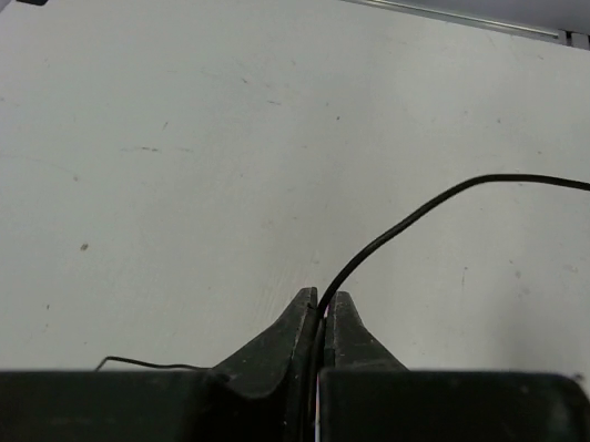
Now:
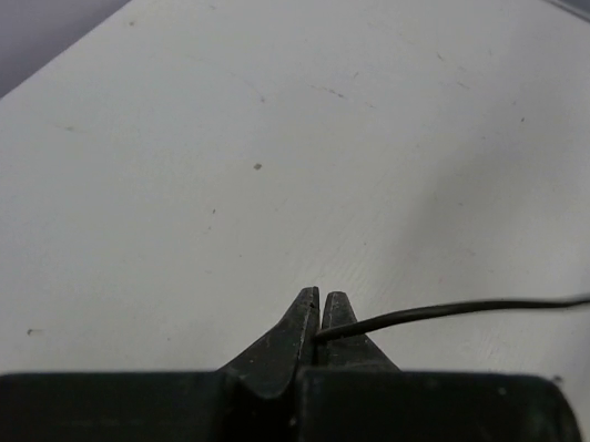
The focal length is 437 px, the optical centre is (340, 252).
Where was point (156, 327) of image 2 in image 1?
out of view
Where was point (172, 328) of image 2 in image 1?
hidden
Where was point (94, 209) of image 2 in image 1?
out of view
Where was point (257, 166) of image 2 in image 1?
[84, 247]
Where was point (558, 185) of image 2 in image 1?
[385, 168]
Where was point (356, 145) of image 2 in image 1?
[180, 193]
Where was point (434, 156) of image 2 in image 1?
[259, 179]
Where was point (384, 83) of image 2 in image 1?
[195, 124]
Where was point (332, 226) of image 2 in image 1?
[173, 280]
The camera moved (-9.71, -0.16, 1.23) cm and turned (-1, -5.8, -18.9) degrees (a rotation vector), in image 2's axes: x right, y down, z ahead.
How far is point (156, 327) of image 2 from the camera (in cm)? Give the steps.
Same point in image 1: out of view, so can't triangulate
Depth ≈ 31.6 cm
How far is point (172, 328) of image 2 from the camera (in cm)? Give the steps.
Same point in image 1: hidden, so can't triangulate
Depth ≈ 31.7 cm
